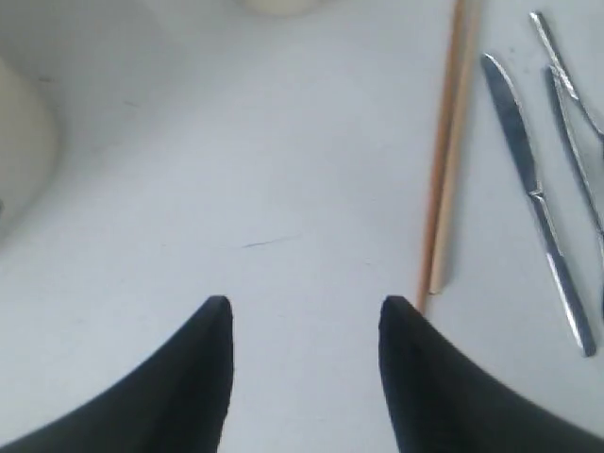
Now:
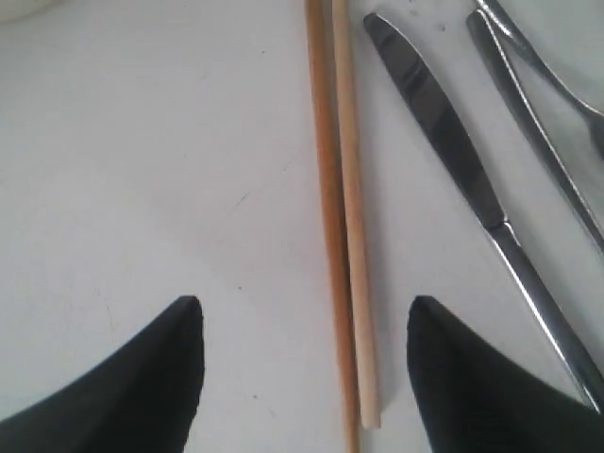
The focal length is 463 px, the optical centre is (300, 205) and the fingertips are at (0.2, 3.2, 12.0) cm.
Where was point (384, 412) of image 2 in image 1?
[444, 286]
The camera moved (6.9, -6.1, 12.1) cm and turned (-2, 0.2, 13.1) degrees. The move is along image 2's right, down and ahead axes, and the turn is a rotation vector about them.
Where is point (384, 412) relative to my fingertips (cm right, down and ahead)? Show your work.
Match in image 1: (444, 286)
Lens distortion: small
With the camera's turn undone = (444, 286) rotated by (2, -0.2, -13.1) degrees = (454, 235)
Disparity in y = 235 - 412 = -177 px
Pixels from centre = 235 - 205 = 30 px
Depth = (focal length · move down - pixels from centre · move ahead) / disparity = (463 · (-6.1) - 30 · 12.1) / (-177) = (-2824.3 - 363) / (-177) = -3187.3 / (-177) = 18.0 cm
Right of the camera = (x - centre x) · depth / focal length = (384 - 300) · 18.0 / 463 = 3.3 cm
Down from the camera = (y - centre y) · depth / focal length = (412 - 205) · 18.0 / 463 = 8.0 cm
Offset = (right, down, depth) - fingertips = (3.3, 8.0, 18.0) - (0.2, 3.2, 12.0) = (3.1, 4.8, 6.0) cm
Between the fingers? no
